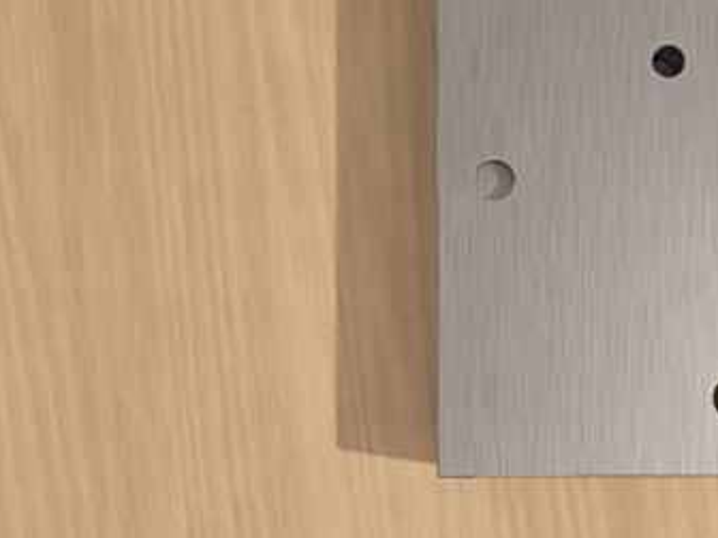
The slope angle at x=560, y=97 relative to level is 0°.
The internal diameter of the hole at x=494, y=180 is 0.01 metres.
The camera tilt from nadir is 7°.
